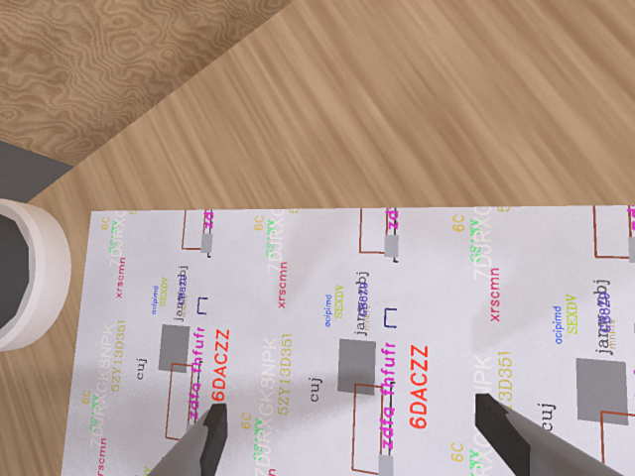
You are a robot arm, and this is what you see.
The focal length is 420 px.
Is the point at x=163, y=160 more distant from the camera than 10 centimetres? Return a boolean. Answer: True
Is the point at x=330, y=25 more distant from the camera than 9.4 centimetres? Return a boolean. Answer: True
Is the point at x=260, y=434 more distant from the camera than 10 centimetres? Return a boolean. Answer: True
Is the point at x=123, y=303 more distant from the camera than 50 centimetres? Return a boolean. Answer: False
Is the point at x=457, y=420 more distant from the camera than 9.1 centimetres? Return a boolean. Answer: True
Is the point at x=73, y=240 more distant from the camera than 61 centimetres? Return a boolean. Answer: False
